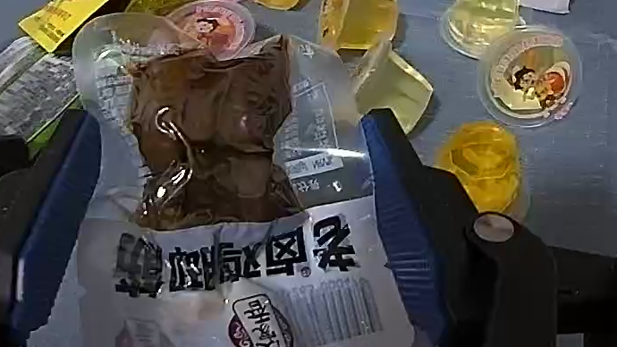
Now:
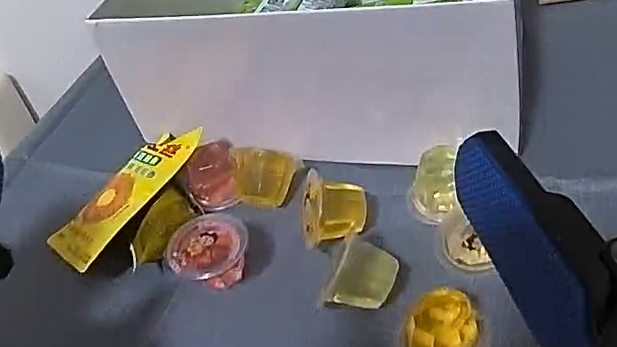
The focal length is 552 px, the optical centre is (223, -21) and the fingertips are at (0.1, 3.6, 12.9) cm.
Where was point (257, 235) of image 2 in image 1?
[264, 32]
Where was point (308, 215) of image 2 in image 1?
[328, 19]
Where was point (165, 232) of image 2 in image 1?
[156, 14]
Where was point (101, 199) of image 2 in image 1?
out of view
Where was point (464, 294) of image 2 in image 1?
[507, 138]
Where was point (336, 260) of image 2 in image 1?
[358, 71]
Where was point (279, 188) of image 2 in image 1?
out of view
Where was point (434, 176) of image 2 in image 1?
[478, 0]
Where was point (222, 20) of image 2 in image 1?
out of view
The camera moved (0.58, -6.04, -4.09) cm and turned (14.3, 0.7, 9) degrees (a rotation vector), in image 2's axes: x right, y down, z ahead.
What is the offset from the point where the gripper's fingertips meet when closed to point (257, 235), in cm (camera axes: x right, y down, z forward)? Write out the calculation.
Match in image 1: (264, 32)
Lens distortion: too large to triangulate
Depth by eye ≈ 31.2 cm
Right of the camera ≈ 2.1 cm
Down from the camera ≈ 15.7 cm
From the fingertips = (right, down, depth) − fingertips = (2.1, 15.7, 31.2) − (0.1, 3.6, 12.9) = (2.0, 12.1, 18.3) cm
Between the fingers? no
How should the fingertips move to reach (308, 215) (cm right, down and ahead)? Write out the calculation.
Match in image 1: (328, 19)
Lens distortion: too large to triangulate
Depth by eye ≈ 29.5 cm
Right of the camera ≈ 4.9 cm
Down from the camera ≈ 13.6 cm
From the fingertips = (right, down, depth) − fingertips = (4.9, 13.6, 29.5) − (0.1, 3.6, 12.9) = (4.8, 10.0, 16.6) cm
Between the fingers? no
